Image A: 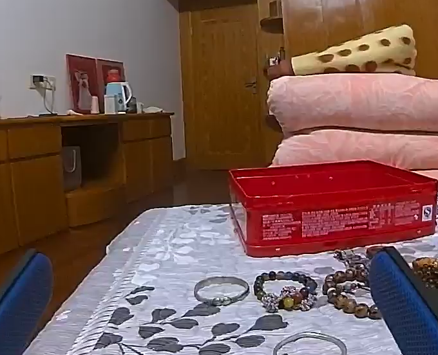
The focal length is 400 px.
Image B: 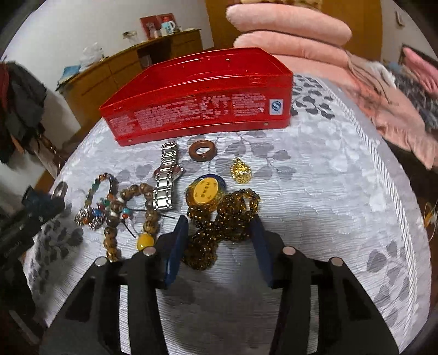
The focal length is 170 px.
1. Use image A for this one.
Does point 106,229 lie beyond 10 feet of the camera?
no
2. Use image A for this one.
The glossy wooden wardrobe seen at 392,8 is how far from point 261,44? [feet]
My estimate is 4.7 feet.
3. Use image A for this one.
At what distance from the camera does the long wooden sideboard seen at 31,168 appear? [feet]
Roughly 5.7 feet from the viewpoint.
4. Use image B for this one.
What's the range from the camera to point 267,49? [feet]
Point 267,49 sits about 2.1 feet away.
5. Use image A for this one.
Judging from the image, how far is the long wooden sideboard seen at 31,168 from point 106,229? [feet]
~1.8 feet
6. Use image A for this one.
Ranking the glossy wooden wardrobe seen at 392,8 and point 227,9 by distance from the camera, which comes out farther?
Point 227,9 is more distant.
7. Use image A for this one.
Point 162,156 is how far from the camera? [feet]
About 10.2 feet.
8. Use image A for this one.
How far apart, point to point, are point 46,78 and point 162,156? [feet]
Roughly 3.6 feet in a straight line.
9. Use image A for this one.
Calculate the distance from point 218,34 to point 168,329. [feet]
My estimate is 14.0 feet.
